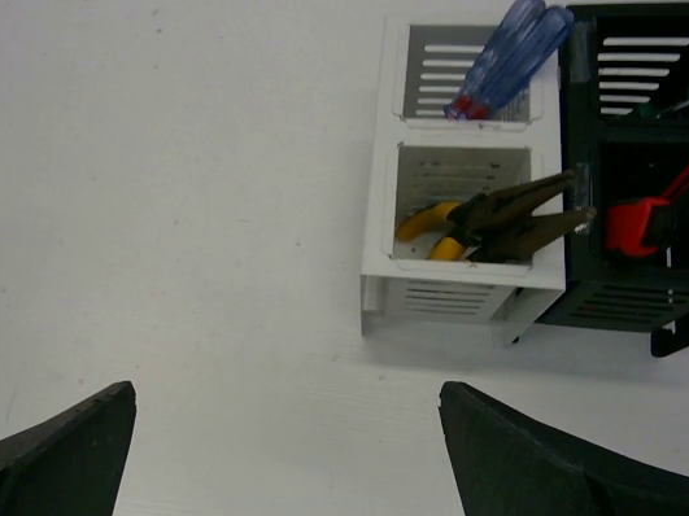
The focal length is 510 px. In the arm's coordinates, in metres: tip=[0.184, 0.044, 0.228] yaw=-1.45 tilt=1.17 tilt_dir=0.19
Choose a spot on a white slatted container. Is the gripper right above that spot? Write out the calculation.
White slatted container: at (431, 160)
Going straight down, the gripper lands at: (338, 448)
Error right in the image ~ 0.070 m
Error up in the image ~ 0.158 m
Image right, in the arm's axes = (cos(yaw), sin(yaw)) = (cos(-1.45), sin(-1.45)) = (0.121, -0.993)
Image up, in the arm's axes = (-sin(yaw), cos(yaw)) = (0.993, 0.121)
Move = error right * image right + error up * image up = 0.070 * (0.121, -0.993) + 0.158 * (0.993, 0.121) = (0.165, -0.050) m
Target = tip + move = (0.184, 0.044) + (0.165, -0.050) = (0.349, -0.006) m
Distance to move = sqrt(0.165**2 + (-0.050)**2) = 0.172 m
Lined up (within 0.02 m)? 0.172 >= 0.02, so no
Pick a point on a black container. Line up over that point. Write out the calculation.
Black container: at (627, 157)
Going straight down, the gripper lands at: (338, 448)
Error right in the image ~ 0.180 m
Error up in the image ~ 0.151 m
Image right, in the arm's axes = (cos(yaw), sin(yaw)) = (cos(-1.45), sin(-1.45)) = (0.121, -0.993)
Image up, in the arm's axes = (-sin(yaw), cos(yaw)) = (0.993, 0.121)
Move = error right * image right + error up * image up = 0.180 * (0.121, -0.993) + 0.151 * (0.993, 0.121) = (0.172, -0.160) m
Target = tip + move = (0.184, 0.044) + (0.172, -0.160) = (0.356, -0.116) m
Distance to move = sqrt(0.172**2 + (-0.160)**2) = 0.235 m
Lined up before the move (within 0.02 m)? 0.235 >= 0.02, so no
